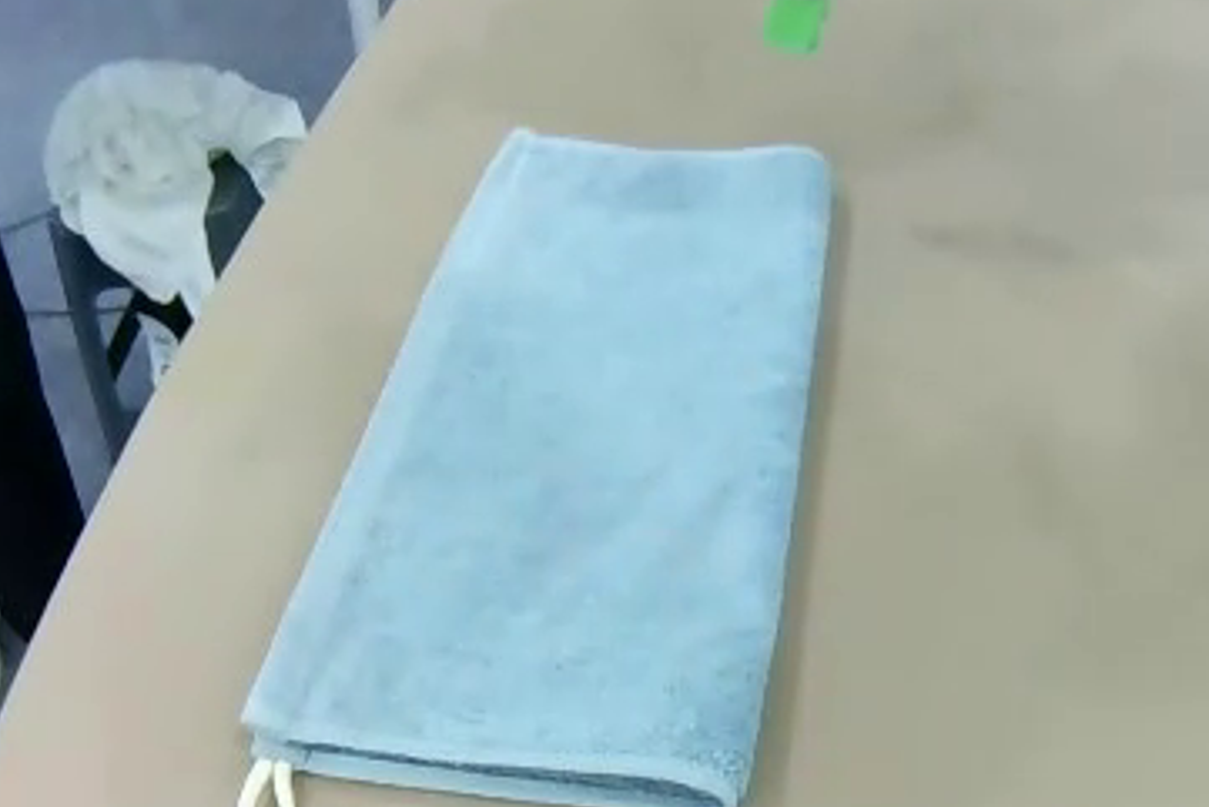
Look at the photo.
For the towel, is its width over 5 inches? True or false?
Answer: True.
